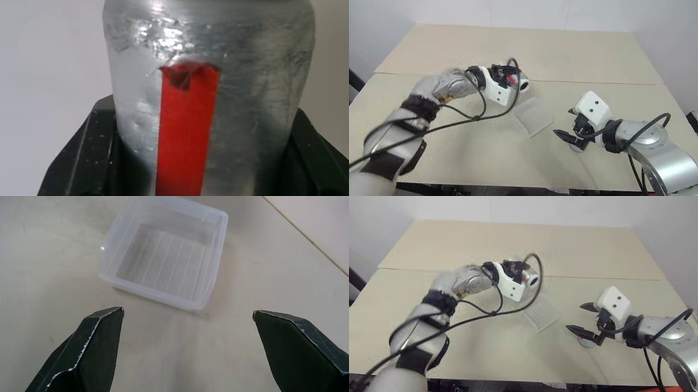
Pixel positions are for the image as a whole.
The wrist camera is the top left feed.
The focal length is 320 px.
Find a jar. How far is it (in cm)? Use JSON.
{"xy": [211, 90], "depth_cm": 5.7}
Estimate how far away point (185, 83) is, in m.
0.056
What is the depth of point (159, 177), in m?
0.064
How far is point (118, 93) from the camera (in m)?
0.066
